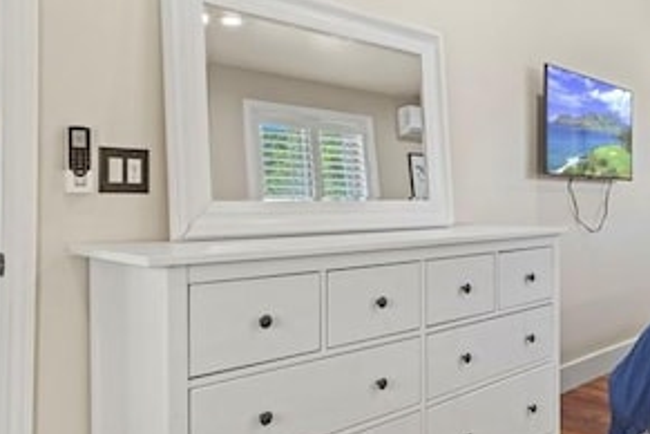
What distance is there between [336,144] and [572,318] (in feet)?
6.00

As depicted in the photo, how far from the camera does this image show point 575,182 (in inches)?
125

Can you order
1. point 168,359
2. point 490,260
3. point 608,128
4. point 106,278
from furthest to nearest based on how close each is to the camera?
1. point 608,128
2. point 490,260
3. point 106,278
4. point 168,359

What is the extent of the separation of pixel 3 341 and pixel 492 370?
1.40 m

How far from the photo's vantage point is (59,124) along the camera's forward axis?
1785 millimetres

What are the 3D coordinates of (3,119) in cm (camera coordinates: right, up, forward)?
(-75, 24, 173)

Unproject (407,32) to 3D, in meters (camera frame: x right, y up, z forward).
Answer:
(0.34, 0.74, 2.40)

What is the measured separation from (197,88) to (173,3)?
0.80 feet

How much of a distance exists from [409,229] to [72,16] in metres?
1.25

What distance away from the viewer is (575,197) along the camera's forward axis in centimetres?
318

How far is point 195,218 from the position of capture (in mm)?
1885

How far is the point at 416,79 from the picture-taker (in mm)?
2424

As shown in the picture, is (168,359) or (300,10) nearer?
(168,359)

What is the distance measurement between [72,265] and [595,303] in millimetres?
2711

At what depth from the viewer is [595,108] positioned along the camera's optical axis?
10.4 ft

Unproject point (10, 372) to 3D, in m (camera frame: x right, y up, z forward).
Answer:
(-0.74, -0.38, 1.74)

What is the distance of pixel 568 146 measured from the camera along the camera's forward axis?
3009mm

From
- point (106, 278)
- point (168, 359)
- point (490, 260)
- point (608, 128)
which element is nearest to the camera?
point (168, 359)

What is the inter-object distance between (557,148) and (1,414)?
2.45 meters

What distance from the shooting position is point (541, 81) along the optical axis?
3.00 meters

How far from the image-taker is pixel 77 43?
1801 mm

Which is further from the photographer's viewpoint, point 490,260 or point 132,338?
point 490,260

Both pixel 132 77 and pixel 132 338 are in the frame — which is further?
pixel 132 77
